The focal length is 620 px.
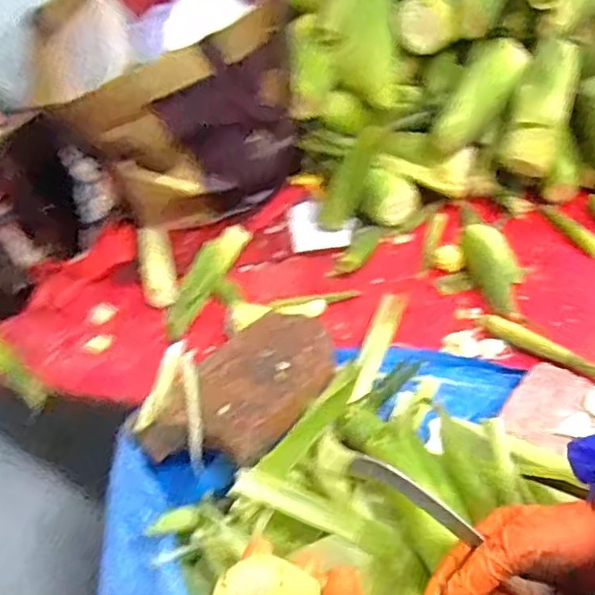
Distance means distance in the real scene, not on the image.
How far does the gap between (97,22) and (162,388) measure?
1.354ft

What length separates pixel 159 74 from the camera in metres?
0.766

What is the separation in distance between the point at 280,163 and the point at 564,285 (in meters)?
0.411

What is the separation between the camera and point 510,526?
1.226 ft

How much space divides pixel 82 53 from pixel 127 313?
293 mm

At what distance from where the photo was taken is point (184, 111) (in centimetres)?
80.7

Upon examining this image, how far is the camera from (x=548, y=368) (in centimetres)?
60.3

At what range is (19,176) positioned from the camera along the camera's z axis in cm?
83.0

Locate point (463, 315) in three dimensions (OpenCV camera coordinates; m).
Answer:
(0.204, 0.022, 0.738)

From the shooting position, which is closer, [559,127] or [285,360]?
[285,360]

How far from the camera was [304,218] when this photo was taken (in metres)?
0.896

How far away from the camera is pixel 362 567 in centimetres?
52.6

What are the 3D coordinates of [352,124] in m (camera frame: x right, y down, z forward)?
(0.084, -0.238, 0.893)

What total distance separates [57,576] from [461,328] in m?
0.748

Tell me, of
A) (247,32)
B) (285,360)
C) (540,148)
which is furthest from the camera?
(540,148)

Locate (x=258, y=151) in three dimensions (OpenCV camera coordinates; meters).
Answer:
(-0.040, -0.187, 0.860)

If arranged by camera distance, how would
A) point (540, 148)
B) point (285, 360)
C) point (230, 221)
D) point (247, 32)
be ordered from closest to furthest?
point (285, 360)
point (247, 32)
point (540, 148)
point (230, 221)

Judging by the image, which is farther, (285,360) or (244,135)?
(244,135)

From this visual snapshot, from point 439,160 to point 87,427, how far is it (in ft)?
2.359

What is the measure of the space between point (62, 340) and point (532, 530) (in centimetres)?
60.5

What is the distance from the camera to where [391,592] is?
1.679 feet

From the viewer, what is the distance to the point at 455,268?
789 mm

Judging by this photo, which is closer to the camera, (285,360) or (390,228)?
(285,360)
